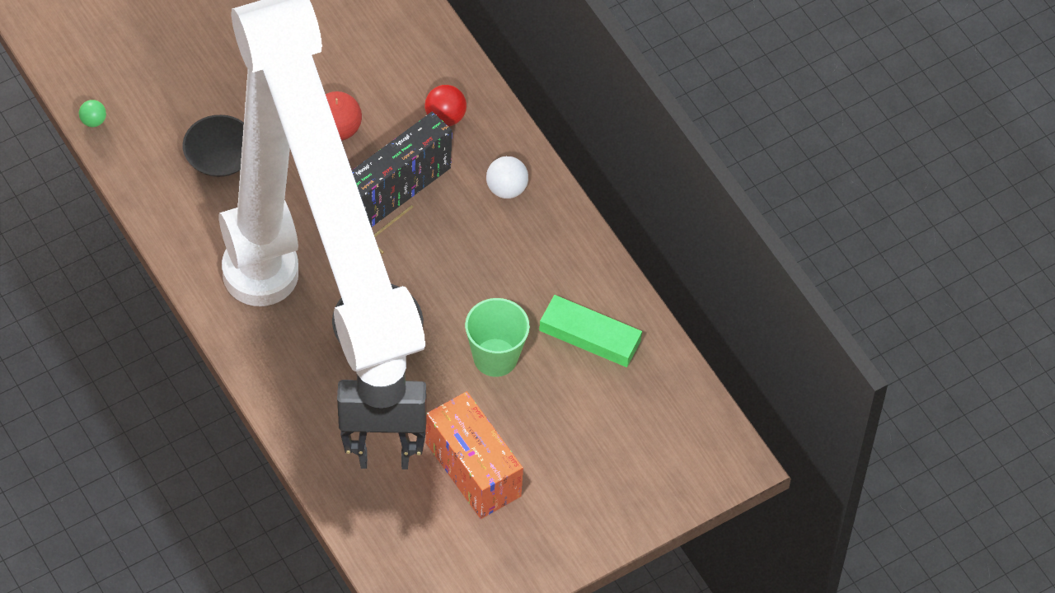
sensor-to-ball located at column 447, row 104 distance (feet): 16.0
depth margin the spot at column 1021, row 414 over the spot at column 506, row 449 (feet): 3.6
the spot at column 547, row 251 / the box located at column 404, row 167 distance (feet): 0.7
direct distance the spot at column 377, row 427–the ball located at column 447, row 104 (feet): 2.5
